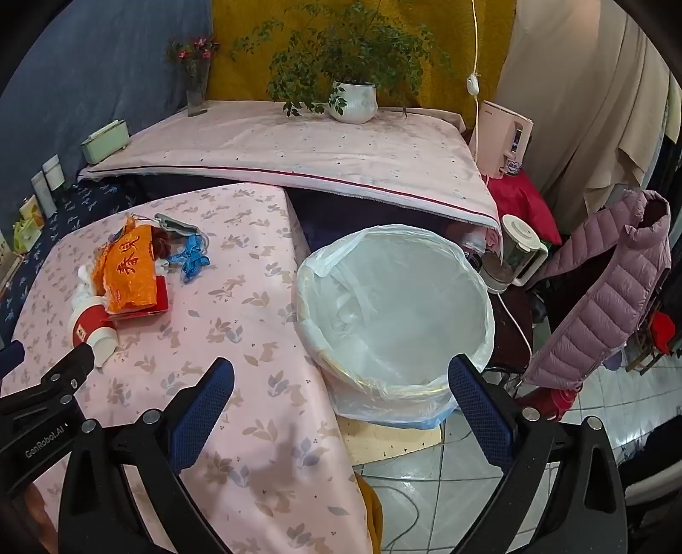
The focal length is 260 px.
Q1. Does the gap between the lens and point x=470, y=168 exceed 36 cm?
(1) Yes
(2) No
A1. (1) Yes

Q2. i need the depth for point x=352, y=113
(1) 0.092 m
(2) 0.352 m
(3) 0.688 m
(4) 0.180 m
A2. (3) 0.688 m

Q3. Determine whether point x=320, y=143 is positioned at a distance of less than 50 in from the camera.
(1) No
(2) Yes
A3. (2) Yes

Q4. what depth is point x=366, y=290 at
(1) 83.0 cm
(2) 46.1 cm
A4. (2) 46.1 cm

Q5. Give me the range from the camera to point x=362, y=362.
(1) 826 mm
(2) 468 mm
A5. (2) 468 mm

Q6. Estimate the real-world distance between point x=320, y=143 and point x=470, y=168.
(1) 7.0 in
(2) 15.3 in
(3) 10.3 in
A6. (2) 15.3 in

